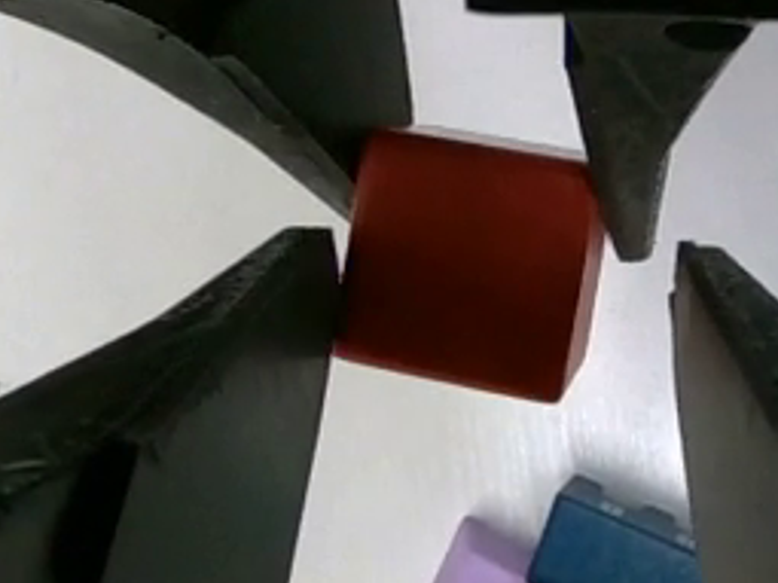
<question>State whether the blue block located at (620, 563) lies to the right or left of the red block located at (477, 236) as seen in the image.</question>
<answer>Right</answer>
<question>Is the red block located at (477, 236) narrower than a width of 0.02 metres?</question>
<answer>No</answer>
<question>Judging by depth from the camera, is the blue block located at (620, 563) farther or closer than the red block located at (477, 236)?</question>
<answer>Farther</answer>
<question>If the robot picked up the red block located at (477, 236) and carried it over to the blue block located at (620, 563), would it move up or down in the image?</question>
<answer>Down</answer>
